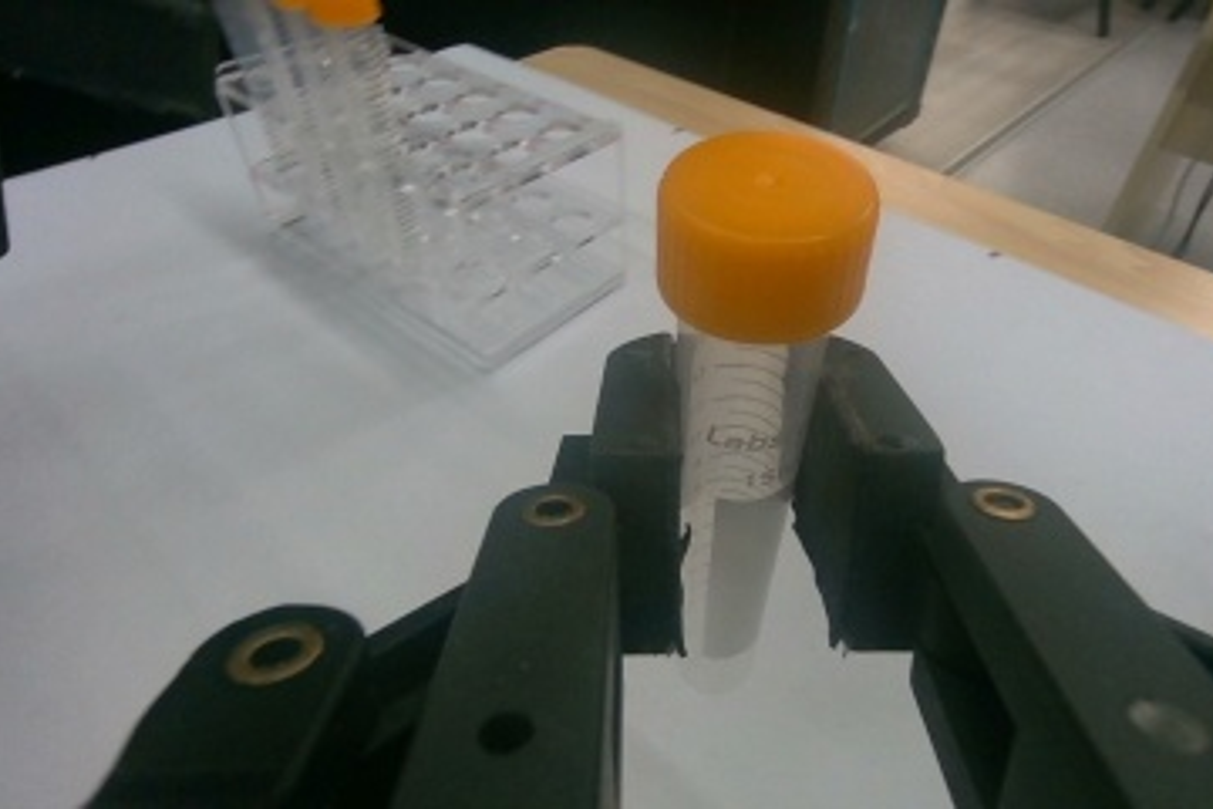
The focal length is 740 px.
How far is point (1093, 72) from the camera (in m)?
2.52
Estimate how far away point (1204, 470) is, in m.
0.26
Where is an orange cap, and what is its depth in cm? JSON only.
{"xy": [766, 193], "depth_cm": 5.8}
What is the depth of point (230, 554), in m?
0.22
